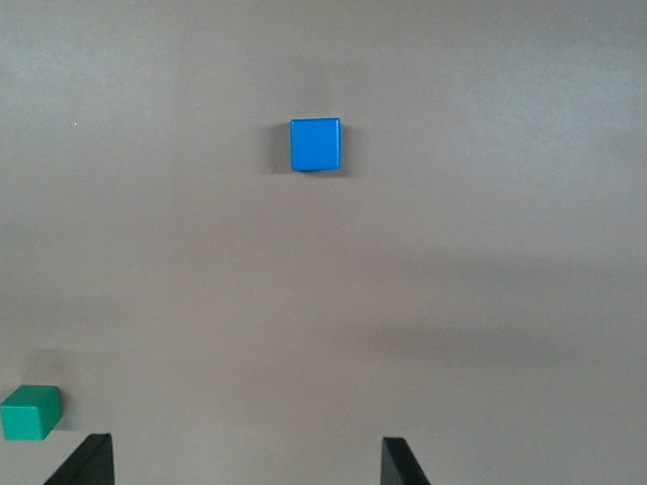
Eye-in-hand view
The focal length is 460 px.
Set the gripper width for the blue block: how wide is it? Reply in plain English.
I'd put it at 5.0 centimeters.
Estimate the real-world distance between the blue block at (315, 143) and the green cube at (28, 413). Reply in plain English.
Around 46.0 centimeters.
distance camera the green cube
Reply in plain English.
About 54.9 centimeters from the camera.
